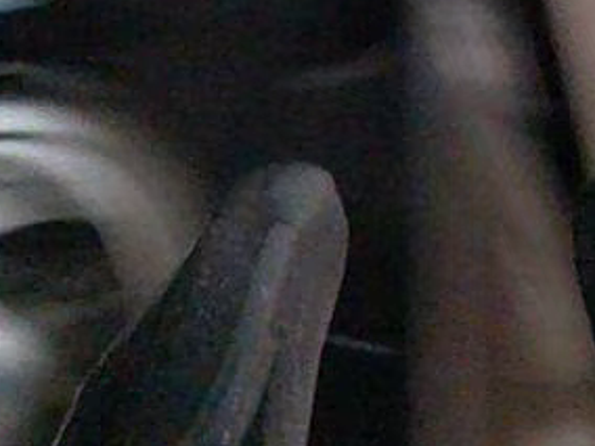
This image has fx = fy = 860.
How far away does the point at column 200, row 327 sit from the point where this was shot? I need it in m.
It's 0.071 m away.

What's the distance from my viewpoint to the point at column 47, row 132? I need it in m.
0.533 m.

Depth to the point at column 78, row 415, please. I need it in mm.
Somewhere near 69 mm.

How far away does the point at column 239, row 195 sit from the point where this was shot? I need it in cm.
It's roughly 9.2 cm from the lens.

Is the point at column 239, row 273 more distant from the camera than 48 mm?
yep

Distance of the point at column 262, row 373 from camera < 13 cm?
yep

